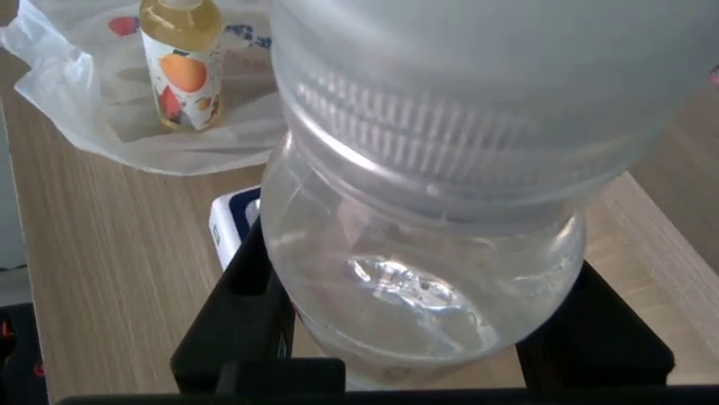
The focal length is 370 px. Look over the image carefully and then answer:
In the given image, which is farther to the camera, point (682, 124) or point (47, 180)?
point (47, 180)

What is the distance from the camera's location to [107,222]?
349 millimetres

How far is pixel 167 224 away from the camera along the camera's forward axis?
0.37 meters

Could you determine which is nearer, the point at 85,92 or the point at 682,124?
the point at 682,124

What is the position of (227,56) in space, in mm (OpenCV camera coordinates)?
(-160, -176, 444)

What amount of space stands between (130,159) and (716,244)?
421mm

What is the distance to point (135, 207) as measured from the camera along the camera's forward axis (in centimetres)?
36.4

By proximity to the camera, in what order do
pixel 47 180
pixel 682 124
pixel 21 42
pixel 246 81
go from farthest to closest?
pixel 246 81
pixel 47 180
pixel 21 42
pixel 682 124

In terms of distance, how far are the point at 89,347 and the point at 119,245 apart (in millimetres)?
90

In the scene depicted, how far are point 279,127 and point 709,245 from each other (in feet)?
1.32

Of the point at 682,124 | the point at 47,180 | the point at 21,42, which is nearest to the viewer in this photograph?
the point at 682,124

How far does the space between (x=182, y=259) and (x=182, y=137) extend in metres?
0.13

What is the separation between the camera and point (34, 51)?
29.2cm

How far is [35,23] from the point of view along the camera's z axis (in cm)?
28.8

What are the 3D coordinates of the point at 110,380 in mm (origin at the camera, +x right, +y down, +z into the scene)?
(-200, 145, 292)

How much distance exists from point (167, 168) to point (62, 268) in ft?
0.41

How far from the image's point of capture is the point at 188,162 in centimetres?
36.7

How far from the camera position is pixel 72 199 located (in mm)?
349

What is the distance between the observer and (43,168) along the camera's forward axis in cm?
35.5

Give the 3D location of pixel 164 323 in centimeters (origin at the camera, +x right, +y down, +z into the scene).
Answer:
(-17.3, 10.9, 32.3)

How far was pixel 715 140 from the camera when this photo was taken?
235 millimetres

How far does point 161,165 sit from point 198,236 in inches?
3.07

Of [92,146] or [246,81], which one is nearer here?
[92,146]
